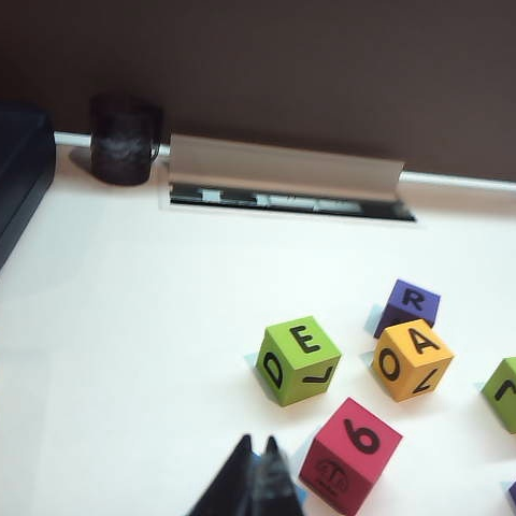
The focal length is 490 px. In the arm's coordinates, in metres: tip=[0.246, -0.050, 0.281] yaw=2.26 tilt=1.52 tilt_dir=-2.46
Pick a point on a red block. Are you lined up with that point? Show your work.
Red block: pixel (349, 457)
Spot straight below the gripper: below the picture
Offset right in the picture ≈ 0.077 m
Offset up in the picture ≈ 0.153 m
Picture right, in the arm's axes = (cos(yaw), sin(yaw)) = (cos(2.26), sin(2.26)) = (-0.636, 0.772)
Picture up, in the arm's axes = (-sin(yaw), cos(yaw)) = (-0.772, -0.636)
Move = offset right × picture right + offset up × picture up = 0.077 × (-0.636, 0.772) + 0.153 × (-0.772, -0.636) = (-0.167, -0.038) m
New position = tip + move = (0.246, -0.050) + (-0.167, -0.038) = (0.079, -0.088) m
Length of the move = √((-0.167)² + (-0.038)²) = 0.171 m
Lined up (within 0.02 m)? 0.171 ≥ 0.02, so no
